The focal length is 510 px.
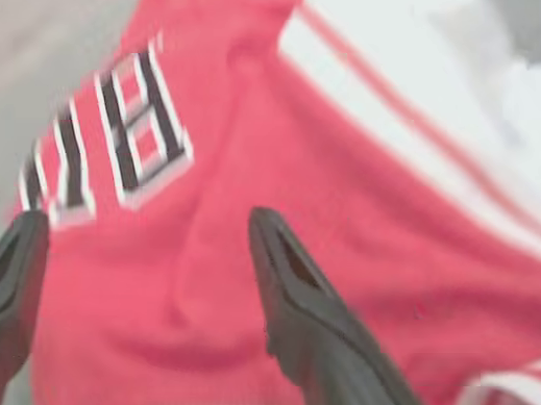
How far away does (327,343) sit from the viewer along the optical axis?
3.30 inches

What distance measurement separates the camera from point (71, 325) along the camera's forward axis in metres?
0.112

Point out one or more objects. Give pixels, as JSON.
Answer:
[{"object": "jersey", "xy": [314, 235]}]

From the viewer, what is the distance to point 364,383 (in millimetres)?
78

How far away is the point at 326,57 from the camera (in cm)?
15.4

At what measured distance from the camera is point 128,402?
0.100 meters

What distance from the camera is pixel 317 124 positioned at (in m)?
0.146

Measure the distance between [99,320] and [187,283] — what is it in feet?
0.073

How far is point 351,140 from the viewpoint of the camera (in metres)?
0.142

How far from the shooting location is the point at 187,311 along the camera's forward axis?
11.5 cm

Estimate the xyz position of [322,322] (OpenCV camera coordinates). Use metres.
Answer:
(0.008, 0.019, 0.085)

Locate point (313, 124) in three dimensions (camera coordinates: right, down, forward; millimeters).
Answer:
(11, -22, 147)
